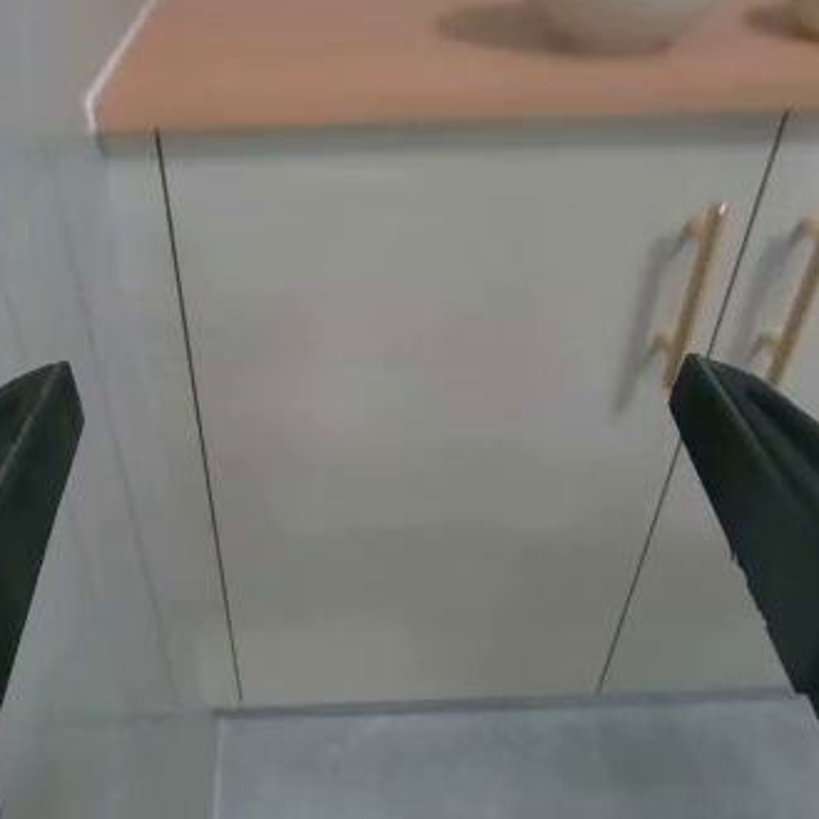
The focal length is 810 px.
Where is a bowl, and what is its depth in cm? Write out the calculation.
Pixel: (618, 8)
Edge pixels: (536, 7), (708, 7)
Size in the image = 708 - 536 = 172 px
Real size ~ 10.3 cm
Depth = focal length * real size / size in the image = 810 * 10.3 / 172 = 48.5 cm
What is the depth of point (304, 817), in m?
0.88
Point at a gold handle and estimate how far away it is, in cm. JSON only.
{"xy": [703, 232], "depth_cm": 53.0}
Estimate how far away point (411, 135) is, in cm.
47.7
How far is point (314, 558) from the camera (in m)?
0.72
